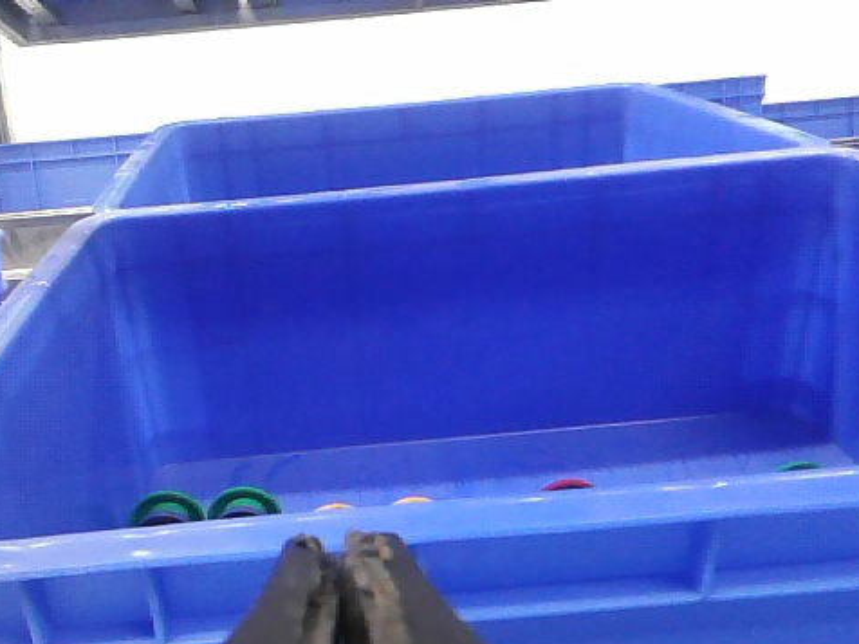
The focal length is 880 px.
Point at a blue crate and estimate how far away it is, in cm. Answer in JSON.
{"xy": [289, 154], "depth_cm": 79.2}
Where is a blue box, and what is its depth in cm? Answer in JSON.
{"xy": [663, 332], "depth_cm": 52.3}
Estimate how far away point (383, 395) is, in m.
0.53
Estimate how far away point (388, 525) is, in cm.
20.6
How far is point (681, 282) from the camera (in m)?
0.51
